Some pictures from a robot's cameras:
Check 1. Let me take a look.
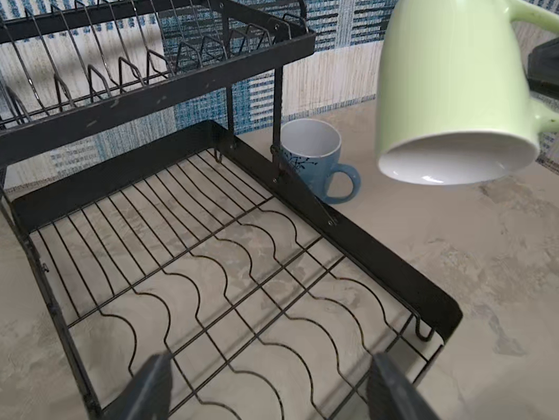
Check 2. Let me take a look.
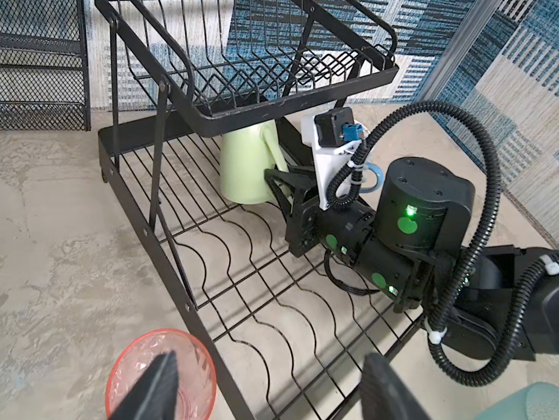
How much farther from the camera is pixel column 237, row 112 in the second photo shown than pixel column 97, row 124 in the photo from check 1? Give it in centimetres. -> 5.3 centimetres
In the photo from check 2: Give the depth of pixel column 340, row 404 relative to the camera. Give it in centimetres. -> 40.4 centimetres
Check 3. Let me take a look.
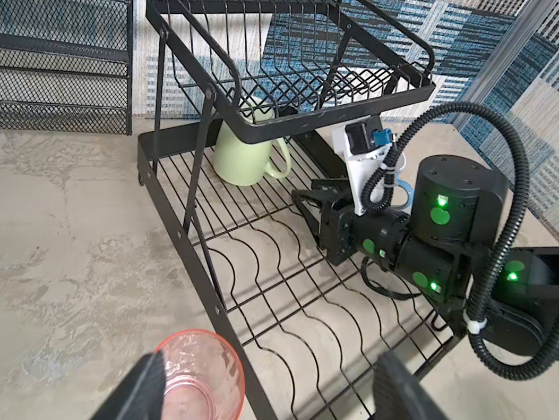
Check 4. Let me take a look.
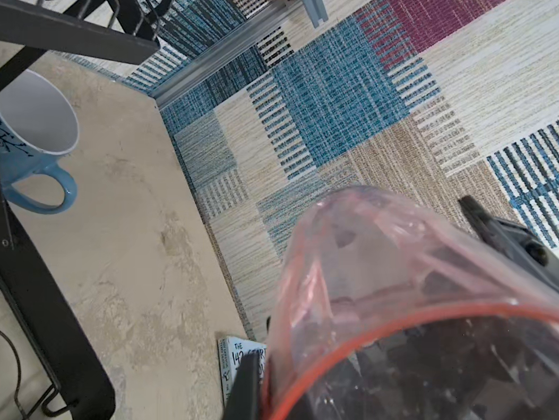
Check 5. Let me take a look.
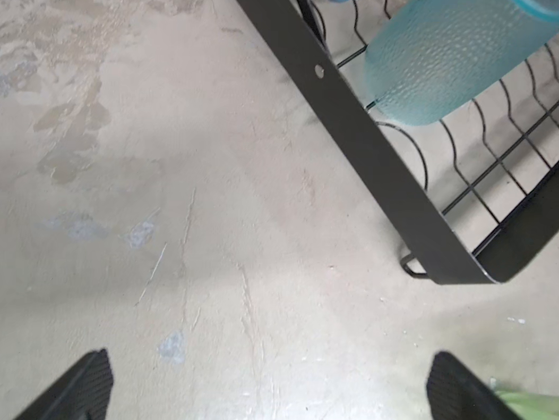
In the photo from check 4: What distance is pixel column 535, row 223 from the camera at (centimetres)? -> 58.1 centimetres
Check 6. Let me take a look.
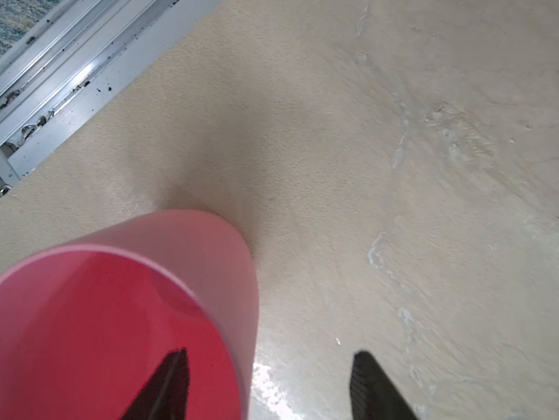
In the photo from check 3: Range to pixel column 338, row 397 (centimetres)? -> 41.0 centimetres
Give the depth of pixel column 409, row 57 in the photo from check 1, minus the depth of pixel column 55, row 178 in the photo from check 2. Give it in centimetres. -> -28.7 centimetres
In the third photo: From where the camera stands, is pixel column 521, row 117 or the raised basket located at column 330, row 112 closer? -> the raised basket located at column 330, row 112
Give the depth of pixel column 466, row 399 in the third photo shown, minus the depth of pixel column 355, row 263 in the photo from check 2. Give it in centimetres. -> 10.2 centimetres
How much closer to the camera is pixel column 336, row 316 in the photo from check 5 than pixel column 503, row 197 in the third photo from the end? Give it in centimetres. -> 33.9 centimetres
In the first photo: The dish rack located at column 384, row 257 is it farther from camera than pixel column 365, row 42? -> no
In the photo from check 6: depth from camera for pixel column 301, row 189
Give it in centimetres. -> 18.6 centimetres
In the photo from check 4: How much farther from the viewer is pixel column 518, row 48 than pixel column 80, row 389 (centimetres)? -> 25.2 centimetres
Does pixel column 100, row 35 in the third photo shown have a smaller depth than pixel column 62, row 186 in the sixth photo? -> no
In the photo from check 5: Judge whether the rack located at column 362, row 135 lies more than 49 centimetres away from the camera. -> no
